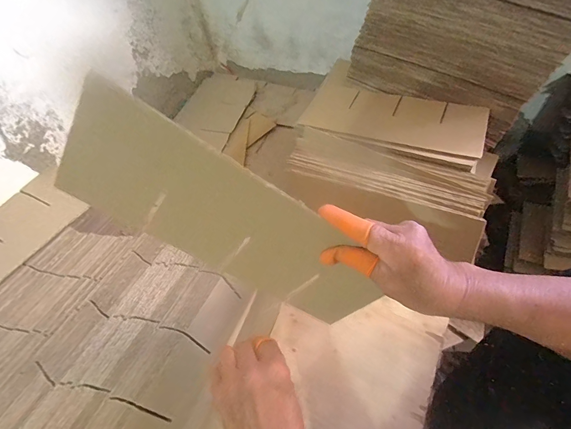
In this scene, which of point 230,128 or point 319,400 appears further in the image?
point 230,128

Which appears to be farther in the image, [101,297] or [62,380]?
[101,297]

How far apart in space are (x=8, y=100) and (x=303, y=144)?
19.17 inches

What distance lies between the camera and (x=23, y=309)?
1.600ft

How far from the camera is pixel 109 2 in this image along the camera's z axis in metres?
0.685

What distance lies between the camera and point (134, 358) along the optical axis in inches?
16.26

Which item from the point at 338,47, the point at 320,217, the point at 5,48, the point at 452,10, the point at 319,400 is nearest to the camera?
the point at 320,217

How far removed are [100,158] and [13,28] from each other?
0.467 m

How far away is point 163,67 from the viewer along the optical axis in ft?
2.713

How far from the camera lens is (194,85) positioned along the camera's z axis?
0.918 m

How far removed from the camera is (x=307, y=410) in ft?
1.493

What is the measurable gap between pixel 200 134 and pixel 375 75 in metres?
0.428

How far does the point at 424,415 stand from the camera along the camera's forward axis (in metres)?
0.427

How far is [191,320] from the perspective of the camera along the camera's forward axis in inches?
17.08

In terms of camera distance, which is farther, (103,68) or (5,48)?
(103,68)

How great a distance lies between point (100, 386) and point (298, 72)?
0.784m

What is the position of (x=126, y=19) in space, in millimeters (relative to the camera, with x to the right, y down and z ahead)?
(-320, -397, 723)

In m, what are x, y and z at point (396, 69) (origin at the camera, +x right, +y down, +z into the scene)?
(0.210, -0.271, 0.617)

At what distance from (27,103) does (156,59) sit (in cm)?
29.0

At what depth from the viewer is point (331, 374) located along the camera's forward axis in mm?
477

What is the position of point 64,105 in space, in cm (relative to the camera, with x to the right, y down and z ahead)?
(-40.2, -20.0, 66.2)

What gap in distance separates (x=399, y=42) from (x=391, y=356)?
52.3cm

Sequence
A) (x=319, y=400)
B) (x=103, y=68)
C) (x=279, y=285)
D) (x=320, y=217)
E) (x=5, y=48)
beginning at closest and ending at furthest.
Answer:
1. (x=320, y=217)
2. (x=279, y=285)
3. (x=319, y=400)
4. (x=5, y=48)
5. (x=103, y=68)
